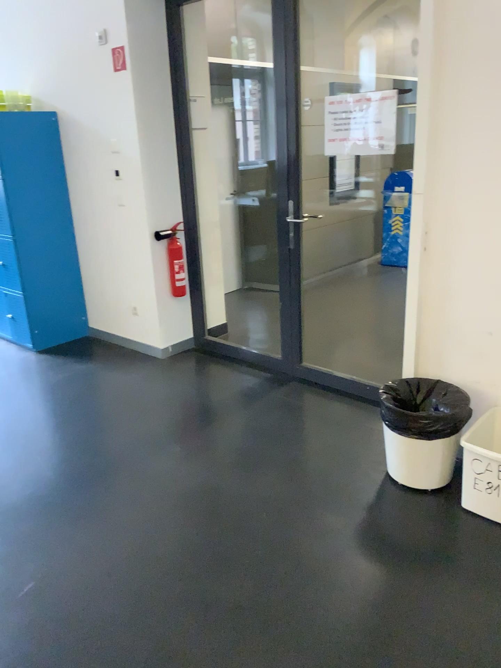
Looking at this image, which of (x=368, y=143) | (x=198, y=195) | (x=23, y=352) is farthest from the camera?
(x=23, y=352)

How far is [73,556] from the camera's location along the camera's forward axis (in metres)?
2.12

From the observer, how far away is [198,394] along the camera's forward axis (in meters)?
3.45

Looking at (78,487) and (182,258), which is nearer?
(78,487)

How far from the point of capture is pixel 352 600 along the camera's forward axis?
186 cm

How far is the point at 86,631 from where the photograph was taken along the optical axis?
1790 mm

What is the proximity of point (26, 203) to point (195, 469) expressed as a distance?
2.50 metres

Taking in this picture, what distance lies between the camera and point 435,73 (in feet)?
7.48

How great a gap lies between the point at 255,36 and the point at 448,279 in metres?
3.23

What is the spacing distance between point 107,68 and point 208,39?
1.19 m

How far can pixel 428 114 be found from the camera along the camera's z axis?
2342 millimetres

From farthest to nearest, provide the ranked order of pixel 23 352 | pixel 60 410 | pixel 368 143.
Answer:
pixel 23 352, pixel 60 410, pixel 368 143

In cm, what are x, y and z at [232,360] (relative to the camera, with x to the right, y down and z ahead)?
(-12, 23, 390)

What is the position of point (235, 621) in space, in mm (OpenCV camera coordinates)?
(-47, 954, 1801)

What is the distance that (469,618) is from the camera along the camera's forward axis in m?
1.77

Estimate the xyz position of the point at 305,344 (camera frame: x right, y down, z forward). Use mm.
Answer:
(411, 131, 4086)

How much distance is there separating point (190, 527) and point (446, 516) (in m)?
1.04

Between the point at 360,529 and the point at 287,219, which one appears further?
the point at 287,219

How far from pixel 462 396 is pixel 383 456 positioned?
1.50 feet

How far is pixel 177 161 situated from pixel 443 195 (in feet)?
6.68

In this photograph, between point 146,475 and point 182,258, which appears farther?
point 182,258

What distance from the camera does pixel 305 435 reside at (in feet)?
9.53

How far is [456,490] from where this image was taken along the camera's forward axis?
233 centimetres
